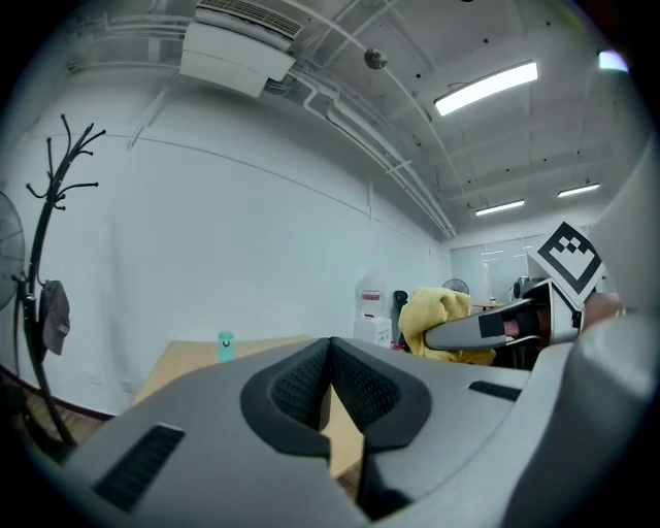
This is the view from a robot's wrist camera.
Say which is more distant from the camera: point 392,184 or point 359,174. Answer in a sentence.
Comparing how far point 392,184 and point 359,174 are from the camera, the farther is point 392,184.

Tell which is farther away: point 233,199 or point 393,230. Answer in a sentence.
Between point 233,199 and point 393,230, the greater distance from the camera belongs to point 393,230.

What's the z-distance of point 437,163 from the camera in feet? Roughly is fine. Answer in a sentence.
The distance from the camera to point 437,163 comes out to 9 feet.

Point 339,276 is how far from the camera in feet? Roughly is fine. Answer in a sentence.
Seen from the camera, point 339,276 lies at a depth of 6 feet.

Along the viewing direction, how far away is point 403,171 in feet? Roughly is fine. Tell me briefly.
The image puts point 403,171 at a depth of 7 feet.

If I drew a straight line from point 233,199 to point 393,230, how long would it be in feet? Roughly is fine. Tell me briefly.
Point 233,199 and point 393,230 sit about 8 feet from each other.

